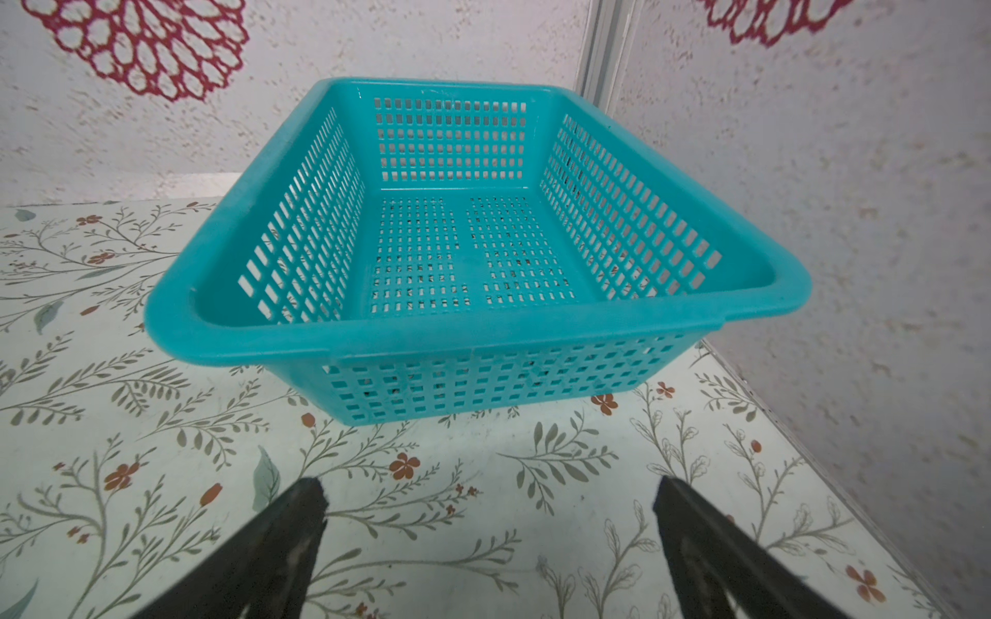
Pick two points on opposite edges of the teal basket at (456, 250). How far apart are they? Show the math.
Real size ~ 26.4 cm
Edge pixels: (188, 246), (803, 268)
Apparent size = sqrt((803 - 188)**2 + (268 - 246)**2) = 615 px
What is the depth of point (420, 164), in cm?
39.4
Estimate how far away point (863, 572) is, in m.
0.170
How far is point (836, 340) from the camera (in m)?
0.231
